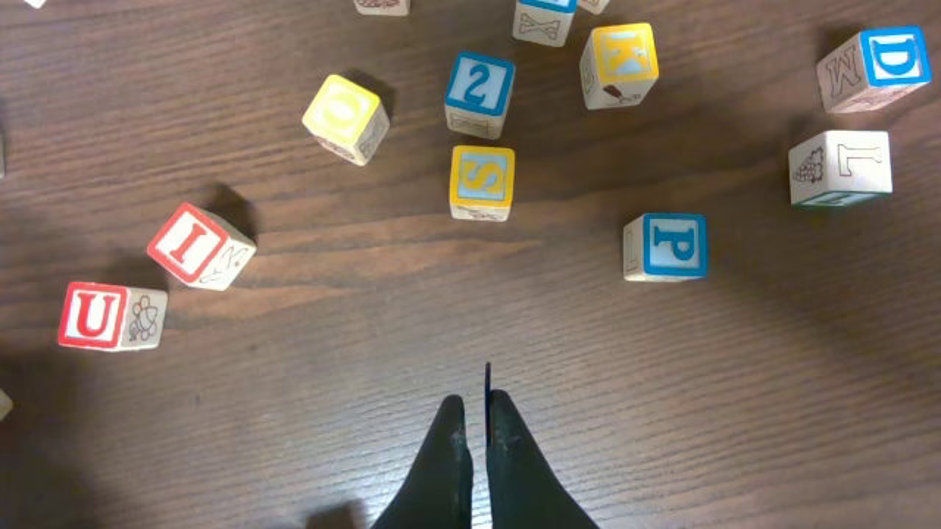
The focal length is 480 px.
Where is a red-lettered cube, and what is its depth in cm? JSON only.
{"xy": [200, 249], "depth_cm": 22.3}
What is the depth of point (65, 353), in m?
0.250
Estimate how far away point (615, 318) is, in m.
0.249
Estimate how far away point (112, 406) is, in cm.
24.6
